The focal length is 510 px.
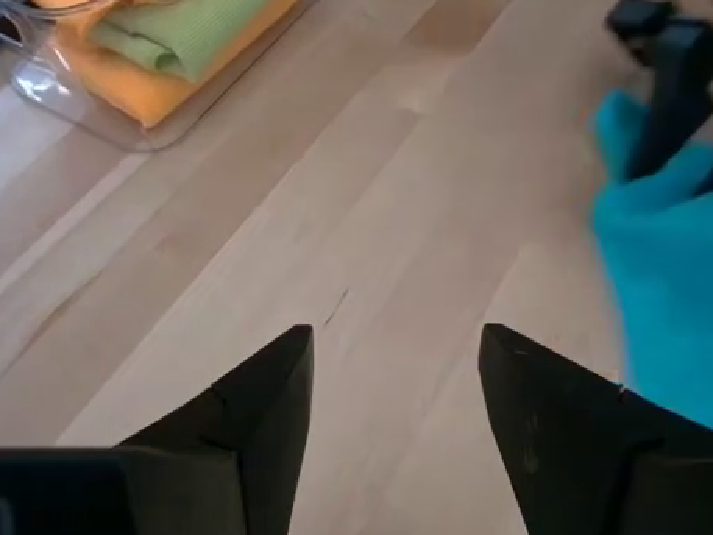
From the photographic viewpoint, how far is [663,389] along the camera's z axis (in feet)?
0.797

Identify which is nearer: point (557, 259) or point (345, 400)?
point (345, 400)

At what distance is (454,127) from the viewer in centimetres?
32.4

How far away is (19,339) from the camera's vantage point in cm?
25.8

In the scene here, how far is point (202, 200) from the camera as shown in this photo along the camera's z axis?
29.8 centimetres

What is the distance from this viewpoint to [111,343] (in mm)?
257

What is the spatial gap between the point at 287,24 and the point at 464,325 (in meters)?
0.257

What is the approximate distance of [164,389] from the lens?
24.6cm

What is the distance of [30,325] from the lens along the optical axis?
26.1 cm

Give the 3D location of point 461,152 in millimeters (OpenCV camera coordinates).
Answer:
(65, -72, 315)

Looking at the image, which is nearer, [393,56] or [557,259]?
[557,259]

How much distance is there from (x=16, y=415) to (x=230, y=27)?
0.248 meters

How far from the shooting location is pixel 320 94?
338mm

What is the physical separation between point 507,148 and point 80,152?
0.884ft

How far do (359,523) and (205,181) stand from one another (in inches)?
8.15

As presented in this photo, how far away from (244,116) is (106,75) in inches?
3.33

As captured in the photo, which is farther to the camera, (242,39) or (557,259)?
(242,39)

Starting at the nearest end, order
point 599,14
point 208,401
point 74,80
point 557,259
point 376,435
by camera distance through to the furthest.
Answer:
point 208,401 < point 376,435 < point 557,259 < point 74,80 < point 599,14

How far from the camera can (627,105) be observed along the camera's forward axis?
316mm

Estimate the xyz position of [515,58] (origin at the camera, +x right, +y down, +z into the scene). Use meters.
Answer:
(0.111, -0.146, 0.354)

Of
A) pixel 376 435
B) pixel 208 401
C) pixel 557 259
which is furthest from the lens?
pixel 557 259

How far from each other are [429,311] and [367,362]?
4.3cm

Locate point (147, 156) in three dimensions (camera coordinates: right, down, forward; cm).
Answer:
(-13.1, -7.0, 31.4)
